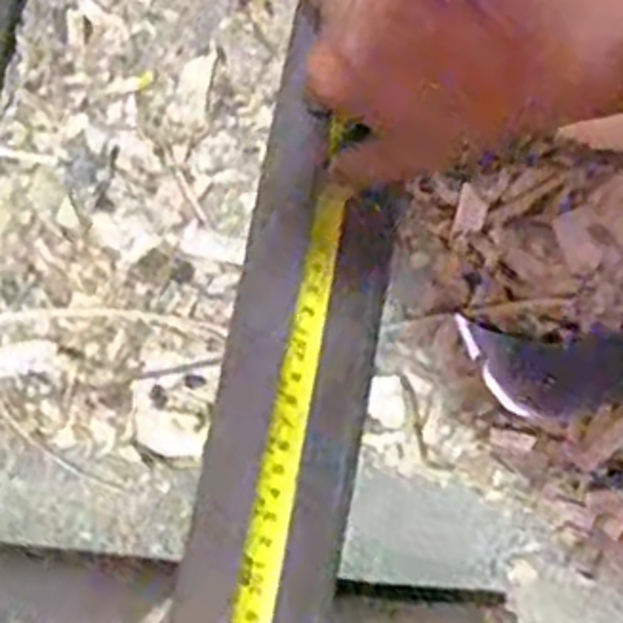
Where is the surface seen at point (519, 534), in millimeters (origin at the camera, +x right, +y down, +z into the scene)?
(107, 114, 568)

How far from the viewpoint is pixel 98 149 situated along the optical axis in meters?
0.608

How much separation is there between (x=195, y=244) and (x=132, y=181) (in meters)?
0.052

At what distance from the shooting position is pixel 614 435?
0.582 metres

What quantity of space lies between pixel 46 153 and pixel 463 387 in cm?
26.9

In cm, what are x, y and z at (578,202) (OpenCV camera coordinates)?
(15.0, -6.2, 60.8)

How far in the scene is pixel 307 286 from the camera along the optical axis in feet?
1.577

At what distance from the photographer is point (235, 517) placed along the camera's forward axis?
48.0cm

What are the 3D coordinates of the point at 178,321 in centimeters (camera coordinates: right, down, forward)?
(-7.3, 0.5, 58.7)

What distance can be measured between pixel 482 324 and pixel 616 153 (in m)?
0.125

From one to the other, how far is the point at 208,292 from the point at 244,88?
0.426 ft

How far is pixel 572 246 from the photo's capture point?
606mm

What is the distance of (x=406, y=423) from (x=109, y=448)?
0.516 feet

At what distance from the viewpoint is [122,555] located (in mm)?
554

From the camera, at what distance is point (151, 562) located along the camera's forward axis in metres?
0.549

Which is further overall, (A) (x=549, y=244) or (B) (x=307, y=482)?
(A) (x=549, y=244)

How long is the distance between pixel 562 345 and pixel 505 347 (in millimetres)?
32

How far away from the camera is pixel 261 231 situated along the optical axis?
1.615 feet

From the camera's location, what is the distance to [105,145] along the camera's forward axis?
1.994ft
